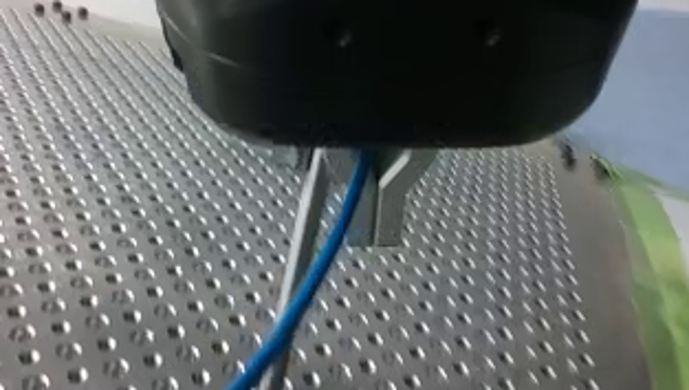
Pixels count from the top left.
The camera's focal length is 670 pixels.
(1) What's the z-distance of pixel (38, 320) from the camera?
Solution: 26.5 centimeters.
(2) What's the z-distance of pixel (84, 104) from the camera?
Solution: 47.4 centimeters.
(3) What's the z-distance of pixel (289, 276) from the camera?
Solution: 21.7 centimeters.
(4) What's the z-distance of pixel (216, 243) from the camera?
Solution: 34.8 centimeters.
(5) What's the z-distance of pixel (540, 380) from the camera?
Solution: 30.8 centimeters.
